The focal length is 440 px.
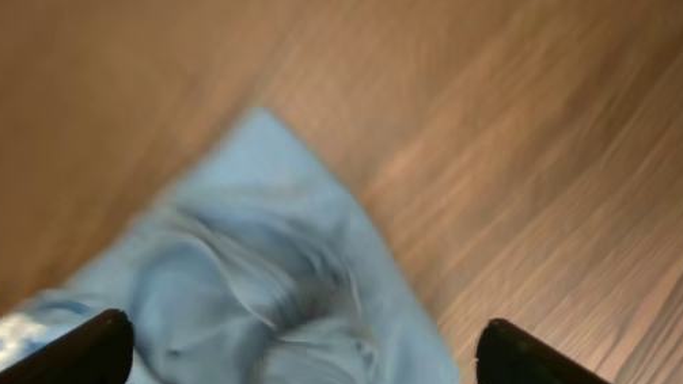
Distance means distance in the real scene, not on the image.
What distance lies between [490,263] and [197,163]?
0.183 meters

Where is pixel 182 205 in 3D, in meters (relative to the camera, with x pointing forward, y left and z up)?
(0.258, 0.095, -0.008)

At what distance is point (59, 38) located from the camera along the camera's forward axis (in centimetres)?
25.8

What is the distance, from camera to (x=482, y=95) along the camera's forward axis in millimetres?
267

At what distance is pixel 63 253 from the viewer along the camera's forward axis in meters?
0.256

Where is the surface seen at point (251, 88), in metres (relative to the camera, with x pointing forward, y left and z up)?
(0.262, 0.054, 0.062)

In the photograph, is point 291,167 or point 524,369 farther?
point 291,167

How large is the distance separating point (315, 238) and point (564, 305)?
0.150 meters

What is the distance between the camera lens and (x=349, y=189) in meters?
0.263

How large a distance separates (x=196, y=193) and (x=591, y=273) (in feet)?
0.775

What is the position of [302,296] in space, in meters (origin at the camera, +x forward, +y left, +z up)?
(0.251, 0.023, -0.059)

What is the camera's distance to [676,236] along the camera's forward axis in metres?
0.269

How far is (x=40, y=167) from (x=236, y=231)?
0.426 ft

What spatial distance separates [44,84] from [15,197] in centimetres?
7.2

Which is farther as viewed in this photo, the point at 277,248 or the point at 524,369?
the point at 277,248

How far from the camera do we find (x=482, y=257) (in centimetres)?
26.5

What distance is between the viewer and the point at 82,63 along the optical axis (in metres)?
0.258

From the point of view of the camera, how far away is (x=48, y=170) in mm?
257

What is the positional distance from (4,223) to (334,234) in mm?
203

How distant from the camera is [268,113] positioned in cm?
26.2
